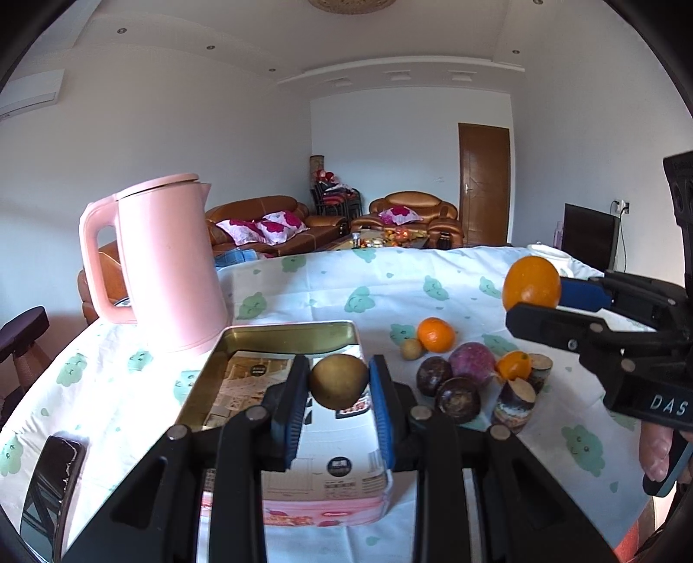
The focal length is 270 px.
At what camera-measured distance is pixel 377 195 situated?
423.1 cm

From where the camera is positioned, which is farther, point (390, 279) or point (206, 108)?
point (206, 108)

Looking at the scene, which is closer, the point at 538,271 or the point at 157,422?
the point at 538,271

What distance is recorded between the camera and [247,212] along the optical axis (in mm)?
2808

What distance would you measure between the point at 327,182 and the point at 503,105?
3.383 meters

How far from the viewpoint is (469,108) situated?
309.7 cm

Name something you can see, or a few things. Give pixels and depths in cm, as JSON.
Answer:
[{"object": "open gold-rimmed tin", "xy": [286, 331], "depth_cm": 28.8}, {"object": "pink kettle", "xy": [169, 264], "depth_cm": 26.3}, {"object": "purple fruit", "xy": [472, 362], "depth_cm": 21.7}, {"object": "small brown round fruit", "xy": [339, 381], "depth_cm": 10.5}, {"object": "mandarin", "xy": [435, 334], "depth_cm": 28.2}]

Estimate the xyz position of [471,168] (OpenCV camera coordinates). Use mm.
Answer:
(2133, -2064, 3516)

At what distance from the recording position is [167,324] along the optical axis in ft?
0.924

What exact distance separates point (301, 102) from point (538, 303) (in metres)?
5.056

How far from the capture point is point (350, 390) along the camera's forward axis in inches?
4.14

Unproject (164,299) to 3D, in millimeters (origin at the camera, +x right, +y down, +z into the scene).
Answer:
(-212, 4, 272)

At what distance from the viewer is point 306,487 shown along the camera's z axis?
0.501 feet

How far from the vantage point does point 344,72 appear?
2891 millimetres

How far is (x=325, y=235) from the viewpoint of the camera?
3.120 m

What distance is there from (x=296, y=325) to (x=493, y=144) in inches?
180.57

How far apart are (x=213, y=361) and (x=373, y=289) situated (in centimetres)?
29.2

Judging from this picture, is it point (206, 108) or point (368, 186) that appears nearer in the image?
point (206, 108)
